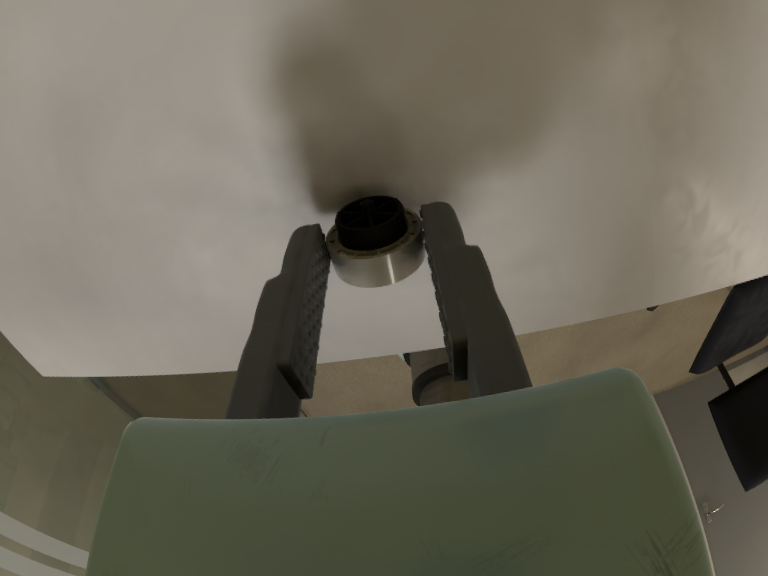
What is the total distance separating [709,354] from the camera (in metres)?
0.732

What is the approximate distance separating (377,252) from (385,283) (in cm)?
1.1

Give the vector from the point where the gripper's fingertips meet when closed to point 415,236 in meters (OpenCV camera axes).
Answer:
(0.014, 0.012, -0.020)

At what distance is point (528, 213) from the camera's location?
0.464 ft

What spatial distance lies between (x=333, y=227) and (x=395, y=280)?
0.032 metres

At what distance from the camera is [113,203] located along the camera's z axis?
5.03 inches

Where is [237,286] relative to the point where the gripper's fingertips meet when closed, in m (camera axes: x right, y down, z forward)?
(-0.070, 0.029, 0.033)

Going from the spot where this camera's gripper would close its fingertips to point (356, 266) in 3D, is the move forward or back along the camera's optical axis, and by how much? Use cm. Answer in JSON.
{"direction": "back", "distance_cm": 2.1}

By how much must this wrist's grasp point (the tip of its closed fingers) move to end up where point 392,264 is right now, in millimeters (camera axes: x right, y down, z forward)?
(7, 22, -22)

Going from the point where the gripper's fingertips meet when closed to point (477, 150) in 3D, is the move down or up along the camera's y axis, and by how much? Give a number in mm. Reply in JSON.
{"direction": "up", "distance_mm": 24}

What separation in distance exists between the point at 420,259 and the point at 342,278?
2.8cm

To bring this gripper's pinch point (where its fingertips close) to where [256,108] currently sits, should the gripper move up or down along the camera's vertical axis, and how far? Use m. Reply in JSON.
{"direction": "up", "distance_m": 0.036}

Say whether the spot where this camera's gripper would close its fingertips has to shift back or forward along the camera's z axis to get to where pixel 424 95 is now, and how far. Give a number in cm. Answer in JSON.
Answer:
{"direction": "back", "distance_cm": 2.3}

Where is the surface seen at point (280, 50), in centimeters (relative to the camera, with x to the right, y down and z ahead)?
(-3.5, -8.1, 9.5)

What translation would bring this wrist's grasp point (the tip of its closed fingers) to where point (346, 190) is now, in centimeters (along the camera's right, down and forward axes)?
(-1.1, -1.0, 0.2)

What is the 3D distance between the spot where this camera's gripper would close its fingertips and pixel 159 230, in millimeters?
104

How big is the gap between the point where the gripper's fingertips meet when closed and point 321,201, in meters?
0.023

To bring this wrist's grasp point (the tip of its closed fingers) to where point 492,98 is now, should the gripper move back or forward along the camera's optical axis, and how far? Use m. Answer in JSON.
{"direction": "back", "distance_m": 0.023}

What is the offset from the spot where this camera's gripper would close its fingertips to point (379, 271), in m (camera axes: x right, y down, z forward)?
(0.003, 0.024, -0.021)

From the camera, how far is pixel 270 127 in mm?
114
